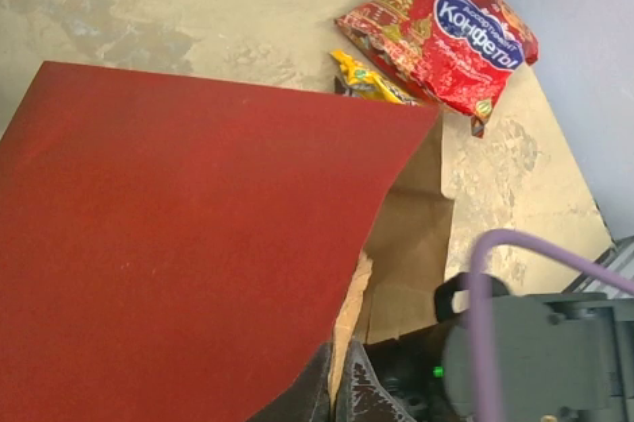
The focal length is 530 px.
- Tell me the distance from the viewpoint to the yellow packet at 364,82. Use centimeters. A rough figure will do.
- Approx. 54 centimeters
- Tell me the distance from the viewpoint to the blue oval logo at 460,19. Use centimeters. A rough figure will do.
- Approx. 59 centimeters
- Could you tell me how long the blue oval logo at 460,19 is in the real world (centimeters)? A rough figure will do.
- Approx. 12 centimeters
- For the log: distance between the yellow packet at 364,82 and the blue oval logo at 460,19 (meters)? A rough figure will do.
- Approx. 0.15 meters
